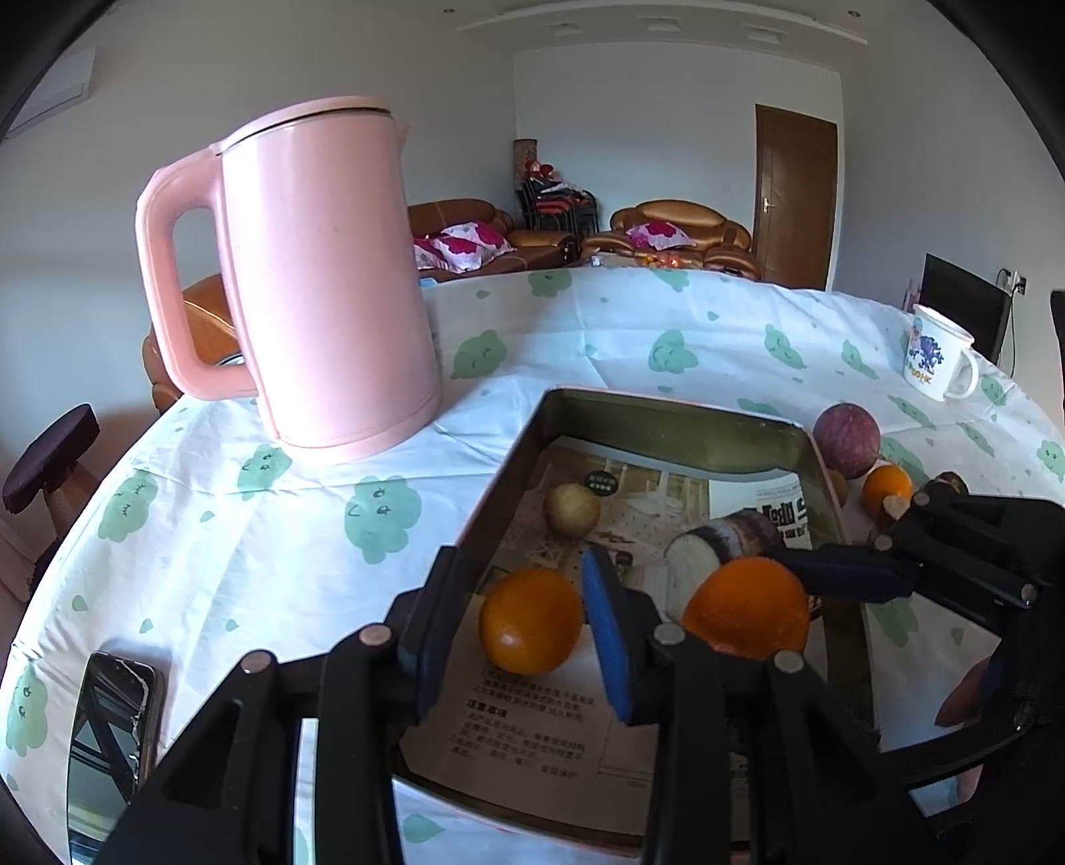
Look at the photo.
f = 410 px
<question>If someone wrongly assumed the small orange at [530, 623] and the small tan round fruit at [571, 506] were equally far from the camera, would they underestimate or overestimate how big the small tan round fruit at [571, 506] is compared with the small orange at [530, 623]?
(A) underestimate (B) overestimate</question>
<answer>(A)</answer>
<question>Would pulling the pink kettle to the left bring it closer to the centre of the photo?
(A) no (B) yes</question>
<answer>(A)</answer>
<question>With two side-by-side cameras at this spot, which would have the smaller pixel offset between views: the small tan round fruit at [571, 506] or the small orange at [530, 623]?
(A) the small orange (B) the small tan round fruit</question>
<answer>(B)</answer>
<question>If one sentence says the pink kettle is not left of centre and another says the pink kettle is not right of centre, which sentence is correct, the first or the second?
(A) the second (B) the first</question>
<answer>(A)</answer>
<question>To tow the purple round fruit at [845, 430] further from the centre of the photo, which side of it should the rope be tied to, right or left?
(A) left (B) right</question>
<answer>(B)</answer>
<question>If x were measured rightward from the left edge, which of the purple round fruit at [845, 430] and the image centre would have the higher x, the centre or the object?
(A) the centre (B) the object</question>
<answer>(B)</answer>
